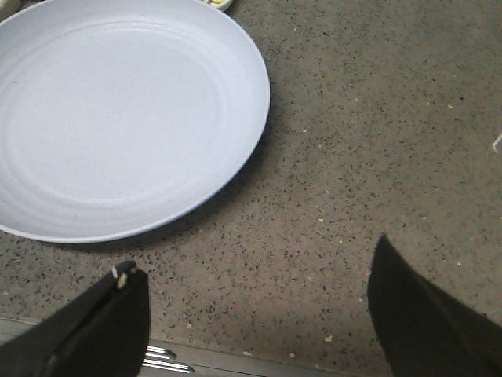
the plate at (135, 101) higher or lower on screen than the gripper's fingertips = higher
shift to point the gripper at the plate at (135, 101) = 4 in left, 1 in up
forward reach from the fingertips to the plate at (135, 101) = 8 in
